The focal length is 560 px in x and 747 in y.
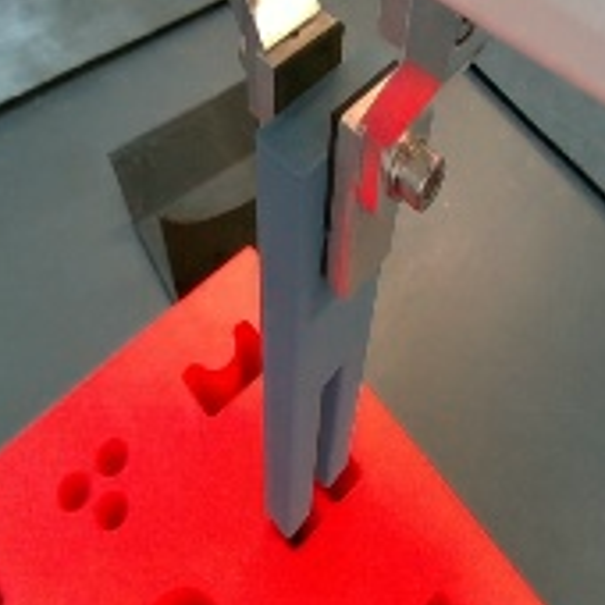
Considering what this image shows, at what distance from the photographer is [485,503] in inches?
11.78

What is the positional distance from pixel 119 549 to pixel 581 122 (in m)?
0.390

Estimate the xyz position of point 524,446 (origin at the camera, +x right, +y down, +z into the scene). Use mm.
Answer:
(126, 61, 315)

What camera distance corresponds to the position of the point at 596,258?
1.243 feet

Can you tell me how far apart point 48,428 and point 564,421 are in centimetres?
28.1

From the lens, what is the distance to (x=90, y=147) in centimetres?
43.3

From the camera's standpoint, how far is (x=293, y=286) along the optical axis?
0.452 feet

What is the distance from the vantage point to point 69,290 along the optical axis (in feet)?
1.205

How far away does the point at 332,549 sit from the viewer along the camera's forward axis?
9.34 inches

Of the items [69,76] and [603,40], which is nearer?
[603,40]

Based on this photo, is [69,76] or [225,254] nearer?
[225,254]

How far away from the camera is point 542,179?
1.358 feet

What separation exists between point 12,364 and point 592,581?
13.47 inches

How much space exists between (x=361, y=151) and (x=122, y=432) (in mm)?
194

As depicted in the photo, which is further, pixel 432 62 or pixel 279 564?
pixel 279 564

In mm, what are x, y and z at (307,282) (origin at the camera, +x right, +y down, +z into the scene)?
(1, -3, 138)

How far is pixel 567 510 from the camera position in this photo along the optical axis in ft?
0.974

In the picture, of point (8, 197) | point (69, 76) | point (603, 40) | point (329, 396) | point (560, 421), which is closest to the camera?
point (603, 40)

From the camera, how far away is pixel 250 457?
0.848ft

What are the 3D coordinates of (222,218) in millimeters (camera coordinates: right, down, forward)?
(-46, -36, 321)

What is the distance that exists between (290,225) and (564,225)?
0.324 meters

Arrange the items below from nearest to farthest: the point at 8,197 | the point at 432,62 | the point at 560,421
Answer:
the point at 432,62 < the point at 560,421 < the point at 8,197

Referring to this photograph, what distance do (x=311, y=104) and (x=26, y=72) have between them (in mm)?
412
